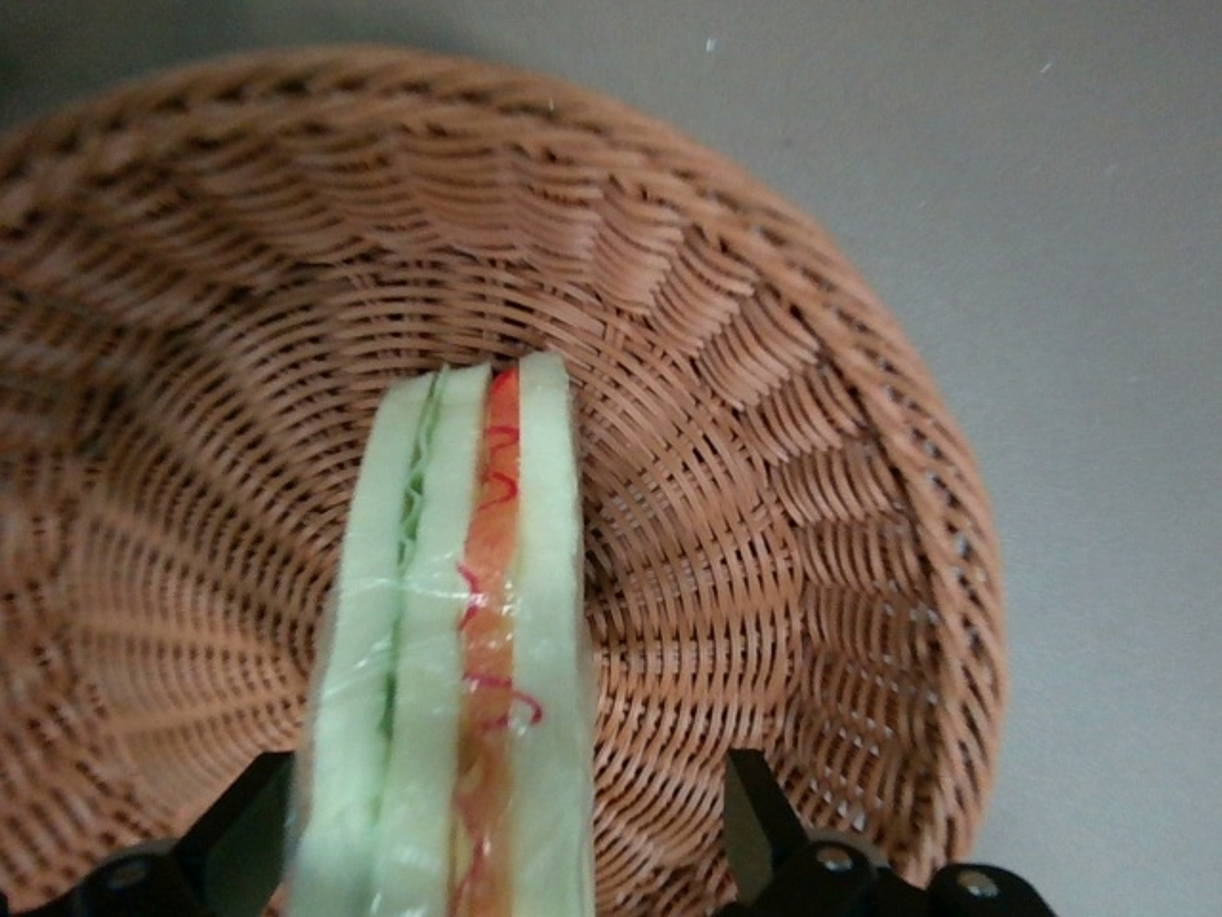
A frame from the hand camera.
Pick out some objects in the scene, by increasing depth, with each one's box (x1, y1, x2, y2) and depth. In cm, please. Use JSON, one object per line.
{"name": "wrapped sandwich", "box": [290, 353, 594, 917], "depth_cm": 13.9}
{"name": "brown wicker basket", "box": [0, 48, 1004, 915], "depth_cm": 18.8}

